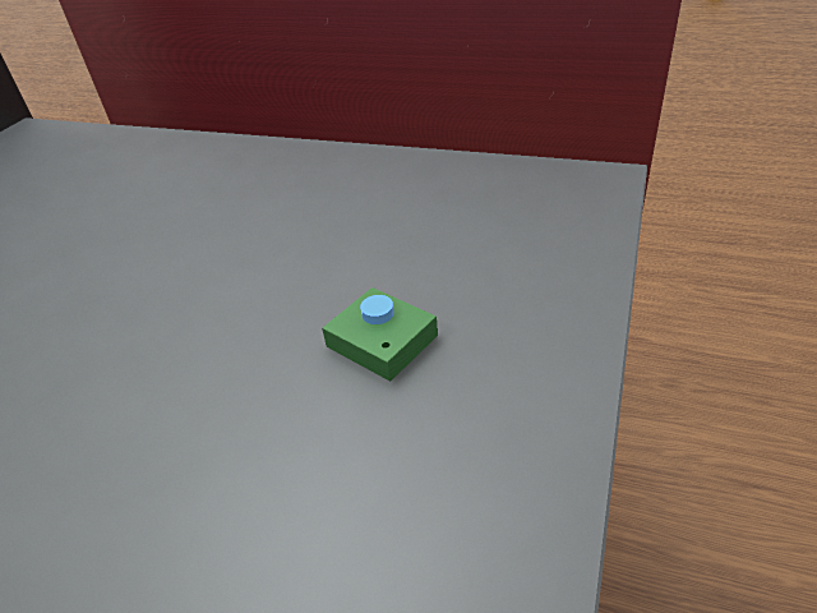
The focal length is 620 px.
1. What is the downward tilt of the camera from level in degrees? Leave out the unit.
40
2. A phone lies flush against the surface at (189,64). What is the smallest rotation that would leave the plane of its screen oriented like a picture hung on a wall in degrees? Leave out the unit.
0
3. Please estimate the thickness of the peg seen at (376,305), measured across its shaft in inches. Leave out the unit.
1.0
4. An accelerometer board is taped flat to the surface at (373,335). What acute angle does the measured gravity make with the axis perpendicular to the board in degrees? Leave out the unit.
0
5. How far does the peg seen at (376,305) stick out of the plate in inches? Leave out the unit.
0.4
